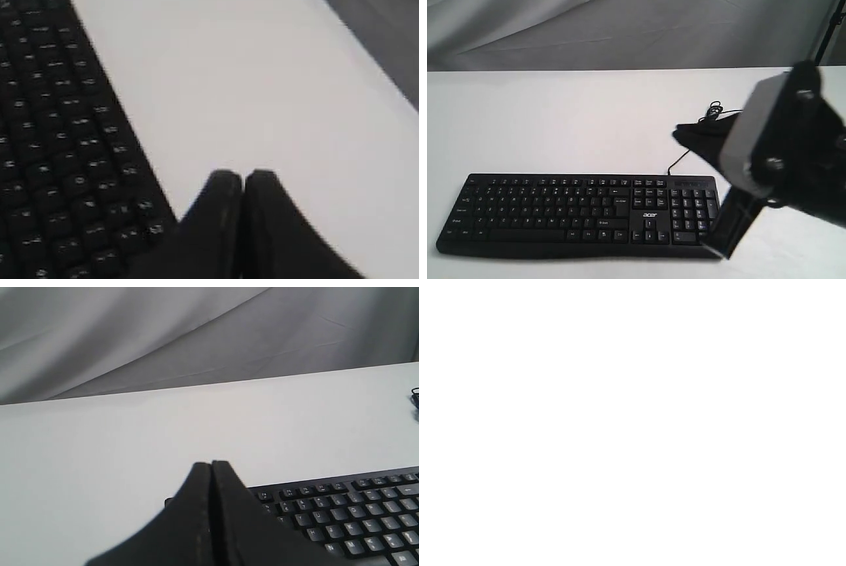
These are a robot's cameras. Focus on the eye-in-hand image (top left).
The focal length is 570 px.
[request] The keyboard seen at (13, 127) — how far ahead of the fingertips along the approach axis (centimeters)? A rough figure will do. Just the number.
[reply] 26
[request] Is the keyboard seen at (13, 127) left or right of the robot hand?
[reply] left
